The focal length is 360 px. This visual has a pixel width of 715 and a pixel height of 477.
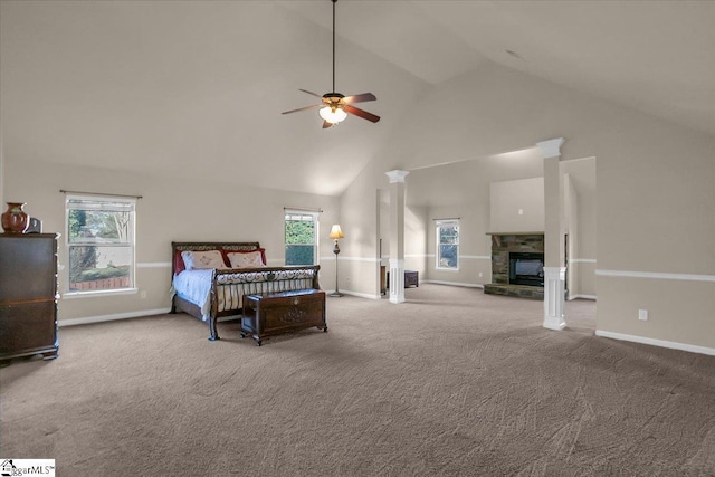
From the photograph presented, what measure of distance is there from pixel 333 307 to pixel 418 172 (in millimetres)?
4479

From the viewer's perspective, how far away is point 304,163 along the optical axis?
23.0 ft

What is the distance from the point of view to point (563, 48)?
10.5 ft

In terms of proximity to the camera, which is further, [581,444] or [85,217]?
[85,217]

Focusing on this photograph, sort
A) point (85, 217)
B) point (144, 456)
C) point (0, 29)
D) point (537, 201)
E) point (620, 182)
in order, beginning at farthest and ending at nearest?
point (537, 201), point (85, 217), point (620, 182), point (0, 29), point (144, 456)

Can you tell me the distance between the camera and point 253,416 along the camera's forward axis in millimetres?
2512

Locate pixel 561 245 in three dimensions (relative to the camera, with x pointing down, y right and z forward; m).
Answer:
(0.09, 2.84, 5.04)

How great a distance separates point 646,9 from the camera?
203cm

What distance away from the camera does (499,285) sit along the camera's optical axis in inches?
339

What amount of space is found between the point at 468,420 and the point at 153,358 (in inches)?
124

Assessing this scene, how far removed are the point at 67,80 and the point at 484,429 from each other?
5397mm

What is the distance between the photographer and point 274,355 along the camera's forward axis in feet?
12.6

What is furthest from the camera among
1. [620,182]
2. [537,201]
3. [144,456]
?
[537,201]

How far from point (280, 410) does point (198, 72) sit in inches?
162

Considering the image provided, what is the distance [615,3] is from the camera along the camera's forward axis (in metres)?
2.10

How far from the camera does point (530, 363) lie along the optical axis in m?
3.62

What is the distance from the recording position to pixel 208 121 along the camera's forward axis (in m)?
5.34

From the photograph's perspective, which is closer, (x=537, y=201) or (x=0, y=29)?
(x=0, y=29)

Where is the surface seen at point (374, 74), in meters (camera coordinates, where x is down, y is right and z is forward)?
(-2.60, 0.27, 5.73)

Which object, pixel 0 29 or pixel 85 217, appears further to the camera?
pixel 85 217

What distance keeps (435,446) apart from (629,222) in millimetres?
3905

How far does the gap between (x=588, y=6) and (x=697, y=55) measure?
0.77 m

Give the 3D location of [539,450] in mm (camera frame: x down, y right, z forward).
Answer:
(1237, 1058, 2107)
